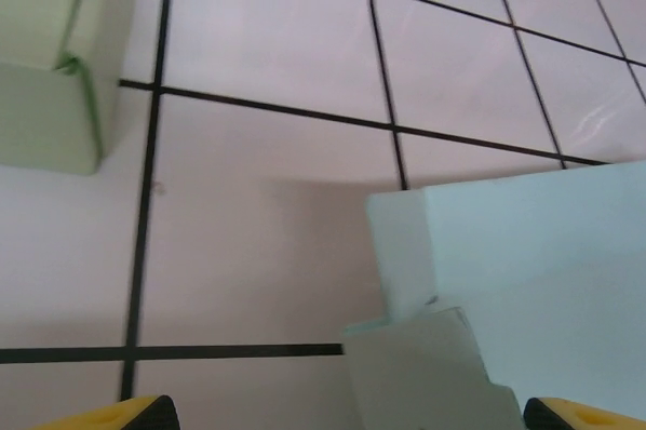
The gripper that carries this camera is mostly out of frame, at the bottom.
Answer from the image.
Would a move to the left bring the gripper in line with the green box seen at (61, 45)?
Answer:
yes
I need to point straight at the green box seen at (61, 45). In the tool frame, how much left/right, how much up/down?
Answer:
7.4 cm to the left and 7.4 cm up
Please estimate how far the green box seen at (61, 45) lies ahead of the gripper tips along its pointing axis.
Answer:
5.2 cm
